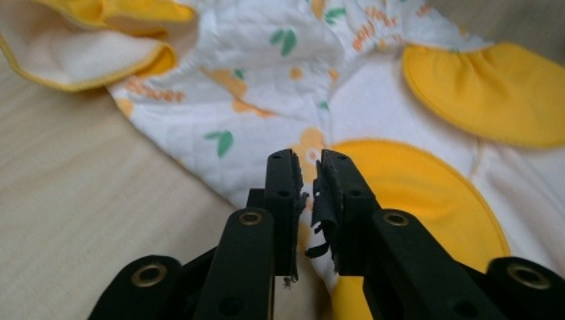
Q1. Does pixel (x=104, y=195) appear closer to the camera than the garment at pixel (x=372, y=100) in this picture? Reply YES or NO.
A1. YES.

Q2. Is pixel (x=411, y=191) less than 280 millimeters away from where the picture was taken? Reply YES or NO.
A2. YES.

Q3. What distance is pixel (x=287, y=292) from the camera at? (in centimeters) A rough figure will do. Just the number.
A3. 12

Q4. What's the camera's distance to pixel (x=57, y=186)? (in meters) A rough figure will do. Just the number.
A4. 0.13

